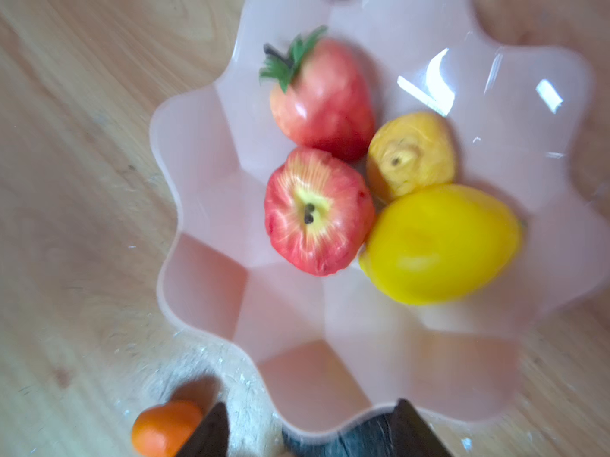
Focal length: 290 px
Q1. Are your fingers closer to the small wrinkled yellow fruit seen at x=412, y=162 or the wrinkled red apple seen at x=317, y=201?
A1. the wrinkled red apple

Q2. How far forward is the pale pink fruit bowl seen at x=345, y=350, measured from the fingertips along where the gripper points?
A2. 3.1 inches

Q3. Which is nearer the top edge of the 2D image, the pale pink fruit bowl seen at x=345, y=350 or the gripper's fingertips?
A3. the pale pink fruit bowl seen at x=345, y=350

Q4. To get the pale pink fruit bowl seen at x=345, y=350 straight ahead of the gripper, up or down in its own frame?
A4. down

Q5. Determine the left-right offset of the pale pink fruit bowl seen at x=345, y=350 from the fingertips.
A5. right by 0.8 inches

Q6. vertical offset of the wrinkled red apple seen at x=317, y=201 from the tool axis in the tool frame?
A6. up by 1.6 inches

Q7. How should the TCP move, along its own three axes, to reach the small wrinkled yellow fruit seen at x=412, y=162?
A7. right by 2.2 inches, then up by 2.2 inches, then forward by 4.3 inches

